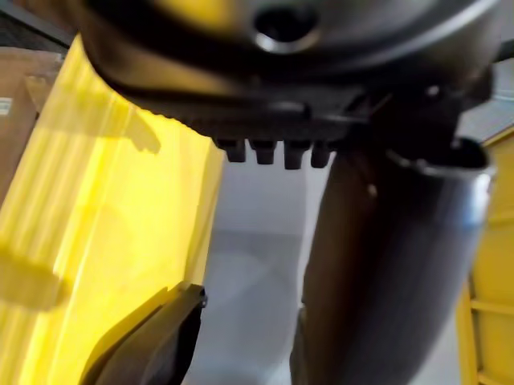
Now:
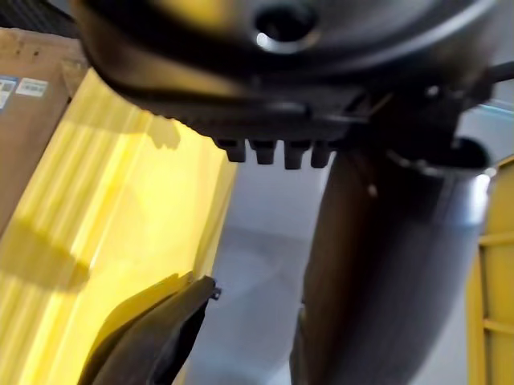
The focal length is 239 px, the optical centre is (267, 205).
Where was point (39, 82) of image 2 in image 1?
[3, 99]
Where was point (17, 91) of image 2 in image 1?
out of view
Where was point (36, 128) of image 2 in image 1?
[5, 149]
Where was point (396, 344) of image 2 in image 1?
on the gripper
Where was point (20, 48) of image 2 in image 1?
out of view
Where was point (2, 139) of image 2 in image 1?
out of view
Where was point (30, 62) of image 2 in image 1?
out of view
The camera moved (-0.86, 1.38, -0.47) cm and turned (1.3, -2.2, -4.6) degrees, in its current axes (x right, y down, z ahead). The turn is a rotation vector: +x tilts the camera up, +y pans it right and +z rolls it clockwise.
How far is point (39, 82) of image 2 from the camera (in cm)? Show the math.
Same point in image 1: (3, 99)
Lens distortion: too large to triangulate
Depth by eye: about 38.9 cm
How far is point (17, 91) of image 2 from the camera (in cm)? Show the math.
Same point in image 1: out of view, so can't triangulate
Depth by eye: about 38.5 cm
